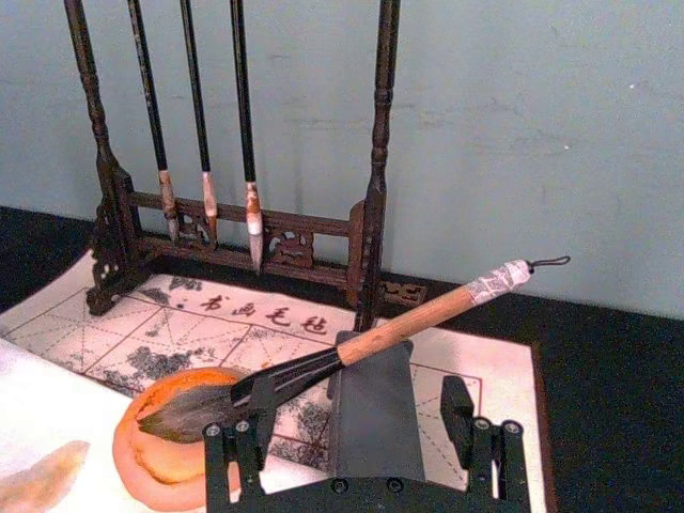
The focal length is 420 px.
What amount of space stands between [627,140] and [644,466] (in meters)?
0.256

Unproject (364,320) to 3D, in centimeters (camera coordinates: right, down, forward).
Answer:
(2.1, 5.2, 34.5)

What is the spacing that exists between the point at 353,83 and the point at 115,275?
0.982 feet

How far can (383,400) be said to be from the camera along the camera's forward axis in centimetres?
23.2

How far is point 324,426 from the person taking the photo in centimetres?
29.0

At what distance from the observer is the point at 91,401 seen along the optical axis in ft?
1.001

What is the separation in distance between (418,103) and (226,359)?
0.289 metres

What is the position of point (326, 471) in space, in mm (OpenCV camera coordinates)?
(-8, 132, 258)

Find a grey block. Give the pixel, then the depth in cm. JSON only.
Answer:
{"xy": [369, 410], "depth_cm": 22.4}

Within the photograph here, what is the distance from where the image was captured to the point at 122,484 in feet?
0.824

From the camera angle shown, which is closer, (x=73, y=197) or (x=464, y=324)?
(x=464, y=324)

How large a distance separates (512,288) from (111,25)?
49.6 cm

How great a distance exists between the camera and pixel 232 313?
407 mm

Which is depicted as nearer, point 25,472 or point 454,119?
point 25,472

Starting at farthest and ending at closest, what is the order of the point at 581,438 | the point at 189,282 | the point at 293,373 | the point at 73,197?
the point at 73,197
the point at 189,282
the point at 581,438
the point at 293,373

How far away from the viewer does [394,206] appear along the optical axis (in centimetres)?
45.2

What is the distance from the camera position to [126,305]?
1.367 feet

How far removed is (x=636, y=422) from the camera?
0.981 feet
